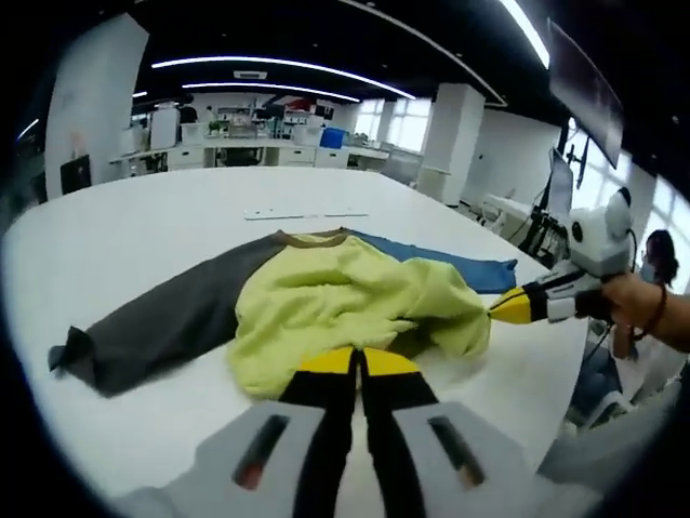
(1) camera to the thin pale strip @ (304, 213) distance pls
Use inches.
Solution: 20.1 in
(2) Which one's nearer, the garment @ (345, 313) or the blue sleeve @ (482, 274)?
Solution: The garment
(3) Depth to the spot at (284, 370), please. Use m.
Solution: 0.181 m
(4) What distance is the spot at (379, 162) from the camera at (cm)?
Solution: 326.3 cm
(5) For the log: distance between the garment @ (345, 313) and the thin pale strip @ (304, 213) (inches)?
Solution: 12.8 in
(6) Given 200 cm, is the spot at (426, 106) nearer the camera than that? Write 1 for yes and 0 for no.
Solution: 0
